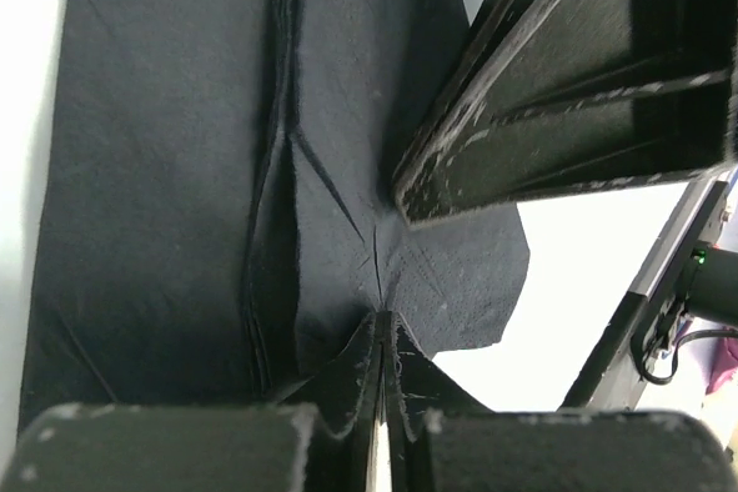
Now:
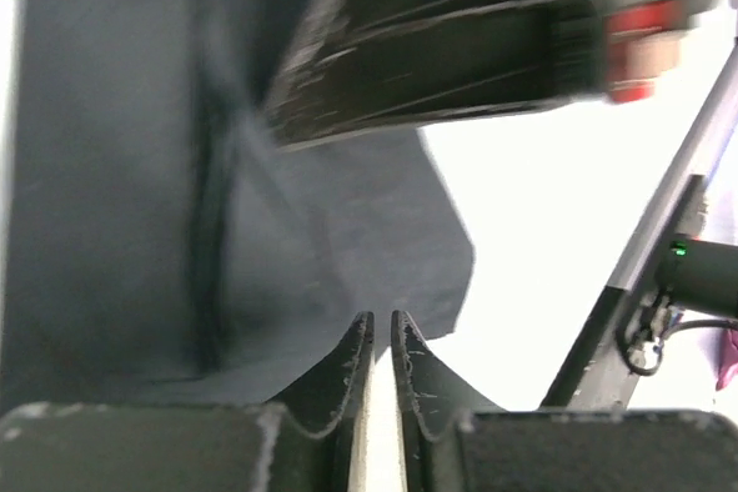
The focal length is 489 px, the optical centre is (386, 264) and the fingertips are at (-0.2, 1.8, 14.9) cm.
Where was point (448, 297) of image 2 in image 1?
[494, 305]
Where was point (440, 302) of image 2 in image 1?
[484, 310]
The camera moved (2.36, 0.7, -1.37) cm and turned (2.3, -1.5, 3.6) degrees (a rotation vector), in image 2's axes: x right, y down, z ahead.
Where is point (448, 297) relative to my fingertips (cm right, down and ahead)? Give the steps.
In image 1: (494, 305)
Lens distortion: small
Corrected for the turn = (494, 305) rotated by (-2.3, 1.5, -3.6) degrees = (511, 318)
Disparity in x = 511 - 448 = 63 px
Pixels from centre = 511 - 386 = 125 px
Depth = (focal length * move right - pixels from centre * move ahead) / disparity = (489 * 2.36 - 125 * (-1.37)) / 63 = (1154.04 - (-171.25)) / 63 = 1325.29 / 63 = 21.0 cm
Right of the camera = (x - centre x) * depth / focal length = (448 - 386) * 21.0 / 489 = 2.7 cm
Down from the camera = (y - centre y) * depth / focal length = (297 - 264) * 21.0 / 489 = 1.4 cm
From the fingertips = (right, down, depth) - fingertips = (2.7, 1.4, 21.0) - (-0.2, 1.8, 14.9) = (2.9, -0.4, 6.1) cm
Between the fingers? no
